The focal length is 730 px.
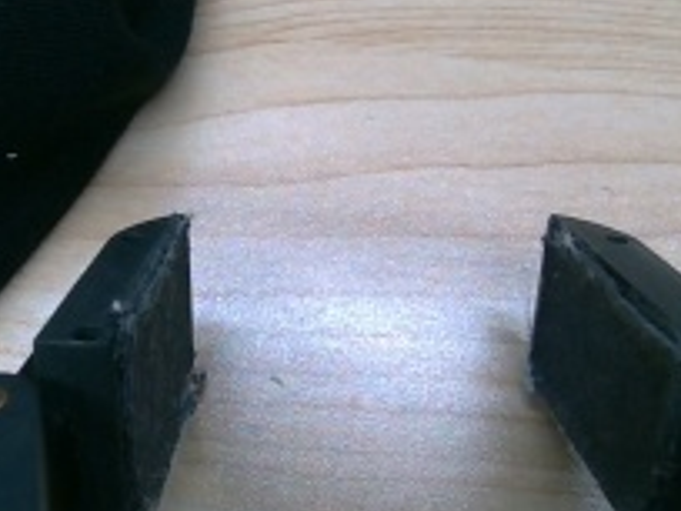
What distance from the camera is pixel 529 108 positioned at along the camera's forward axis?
0.132 m

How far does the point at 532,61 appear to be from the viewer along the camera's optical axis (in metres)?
0.138

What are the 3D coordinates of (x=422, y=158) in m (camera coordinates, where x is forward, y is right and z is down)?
(0.126, 0.014, -0.017)

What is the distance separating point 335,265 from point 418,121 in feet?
0.108

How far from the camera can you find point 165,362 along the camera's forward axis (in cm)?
7.9

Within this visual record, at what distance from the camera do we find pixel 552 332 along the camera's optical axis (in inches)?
3.53

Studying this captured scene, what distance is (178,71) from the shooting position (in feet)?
0.438

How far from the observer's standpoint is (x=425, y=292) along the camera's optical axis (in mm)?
113

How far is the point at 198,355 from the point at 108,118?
4.5 cm

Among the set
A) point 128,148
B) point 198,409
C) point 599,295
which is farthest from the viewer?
point 128,148

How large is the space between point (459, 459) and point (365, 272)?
31mm

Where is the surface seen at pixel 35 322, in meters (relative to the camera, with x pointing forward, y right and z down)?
(0.108, -0.046, 0.010)

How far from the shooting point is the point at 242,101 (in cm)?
13.1

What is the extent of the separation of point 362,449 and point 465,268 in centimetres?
3.3

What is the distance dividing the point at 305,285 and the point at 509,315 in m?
0.031

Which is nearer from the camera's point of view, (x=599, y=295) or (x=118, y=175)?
(x=599, y=295)

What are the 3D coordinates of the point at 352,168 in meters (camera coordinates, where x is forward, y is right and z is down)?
(0.124, 0.002, -0.015)

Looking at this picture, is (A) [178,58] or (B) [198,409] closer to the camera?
(B) [198,409]

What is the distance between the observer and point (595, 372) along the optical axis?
79 millimetres

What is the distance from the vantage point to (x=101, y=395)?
65 millimetres

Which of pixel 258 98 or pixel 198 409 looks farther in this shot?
pixel 258 98

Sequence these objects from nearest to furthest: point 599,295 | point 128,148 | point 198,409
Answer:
point 599,295 < point 198,409 < point 128,148

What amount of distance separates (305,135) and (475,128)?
1.19 inches
